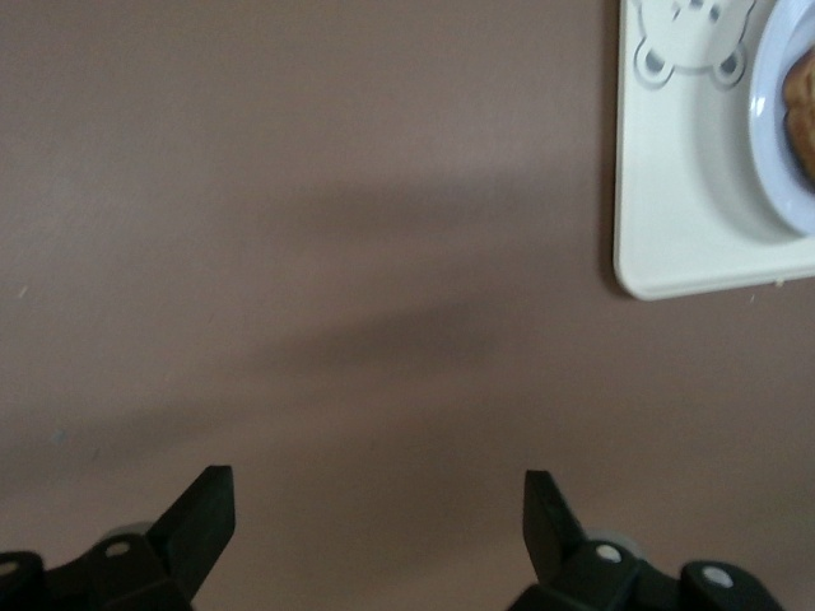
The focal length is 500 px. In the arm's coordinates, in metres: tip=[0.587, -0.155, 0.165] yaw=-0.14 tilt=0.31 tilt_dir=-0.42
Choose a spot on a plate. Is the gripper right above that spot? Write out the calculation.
Plate: at (787, 37)
Where the gripper would land: (319, 365)
Gap right in the picture ≈ 0.341 m
Gap up in the picture ≈ 0.216 m
Picture right, in the arm's axes = (cos(yaw), sin(yaw)) = (cos(-0.14), sin(-0.14)) = (0.990, -0.140)
Picture up, in the arm's axes = (-sin(yaw), cos(yaw)) = (0.140, 0.990)
Move = gap right * picture right + gap up * picture up = 0.341 * (0.990, -0.140) + 0.216 * (0.140, 0.990) = (0.368, 0.166) m
Goal = tip + move = (0.587, -0.155) + (0.368, 0.166) = (0.955, 0.011) m
Distance to move = sqrt(0.368^2 + 0.166^2) = 0.404 m
Lined up (within 0.02 m)? 0.404 >= 0.02, so no
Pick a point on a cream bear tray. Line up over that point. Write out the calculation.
Cream bear tray: at (701, 229)
Where the gripper would land: (319, 365)
Gap right in the picture ≈ 0.308 m
Gap up in the picture ≈ 0.081 m
Picture right, in the arm's axes = (cos(yaw), sin(yaw)) = (cos(-0.14), sin(-0.14)) = (0.990, -0.140)
Picture up, in the arm's axes = (-sin(yaw), cos(yaw)) = (0.140, 0.990)
Move = gap right * picture right + gap up * picture up = 0.308 * (0.990, -0.140) + 0.081 * (0.140, 0.990) = (0.316, 0.037) m
Goal = tip + move = (0.587, -0.155) + (0.316, 0.037) = (0.903, -0.118) m
Distance to move = sqrt(0.316^2 + 0.037^2) = 0.318 m
Lined up to begin with (within 0.02 m)? 0.318 >= 0.02, so no
